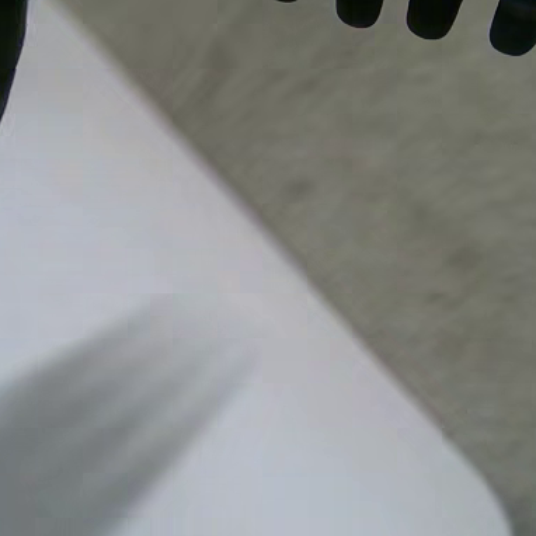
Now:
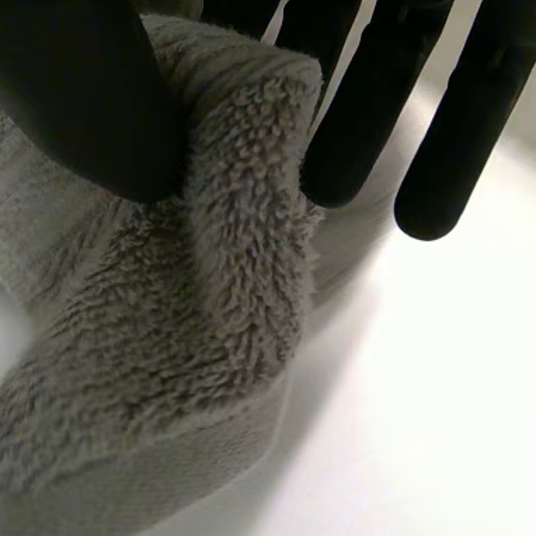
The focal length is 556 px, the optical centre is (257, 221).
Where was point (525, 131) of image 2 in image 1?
[324, 264]
